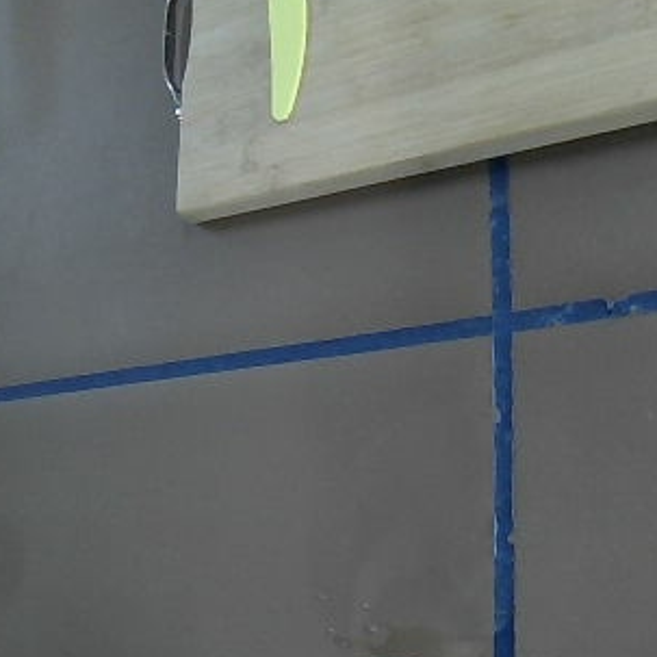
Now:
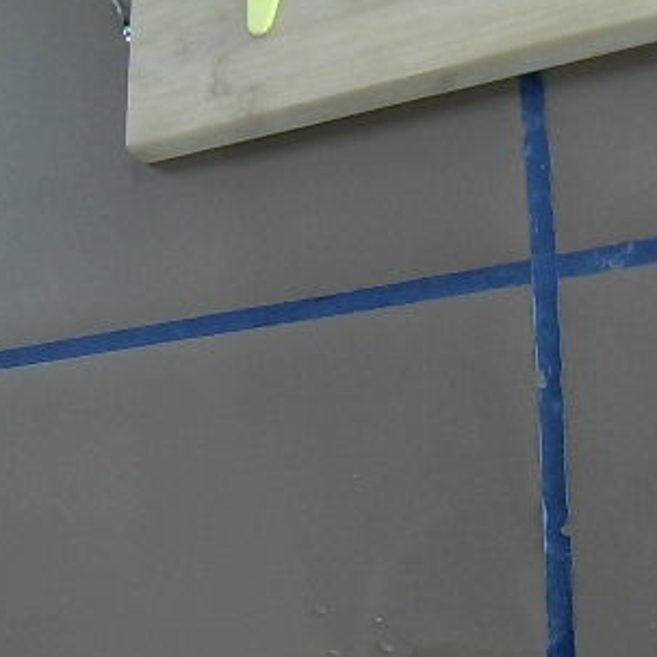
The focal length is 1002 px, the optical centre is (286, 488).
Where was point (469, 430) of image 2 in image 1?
[440, 455]
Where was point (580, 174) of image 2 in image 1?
[533, 244]
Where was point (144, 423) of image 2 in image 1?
[190, 440]
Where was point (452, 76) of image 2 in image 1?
[432, 161]
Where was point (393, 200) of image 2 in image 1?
[387, 261]
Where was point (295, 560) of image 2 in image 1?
[304, 556]
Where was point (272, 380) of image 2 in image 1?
[289, 408]
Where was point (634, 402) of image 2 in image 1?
[567, 436]
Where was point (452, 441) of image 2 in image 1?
[426, 463]
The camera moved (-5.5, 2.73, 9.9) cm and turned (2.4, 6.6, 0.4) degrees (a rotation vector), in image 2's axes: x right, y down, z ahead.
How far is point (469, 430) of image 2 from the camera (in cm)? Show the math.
In image 1: (440, 455)
Lens distortion: small
With the camera's turn undone = (440, 455) rotated by (-2.4, -6.6, -0.4) degrees = (323, 496)
Disparity in x = 323 − 469 = -146 px
Pixels from centre = 323 − 286 = 37 px
Depth = (focal length × move right − pixels from centre × move ahead) ÷ disparity = (1002 × (-5.5) − 37 × 9.9) ÷ (-146) = (-5511 − 366.3) ÷ (-146) = -5877.3 ÷ (-146) = 40.3 cm
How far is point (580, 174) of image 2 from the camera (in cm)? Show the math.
In image 1: (533, 244)
Lens distortion: small
With the camera's turn undone = (533, 244) rotated by (-2.4, -6.6, -0.4) degrees = (410, 291)
Disparity in x = 410 − 580 = -170 px
Pixels from centre = 410 − 286 = 124 px
Depth = (focal length × move right − pixels from centre × move ahead) ÷ disparity = (1002 × (-5.5) − 124 × 9.9) ÷ (-170) = (-5511 − 1227.6) ÷ (-170) = -6738.6 ÷ (-170) = 39.6 cm
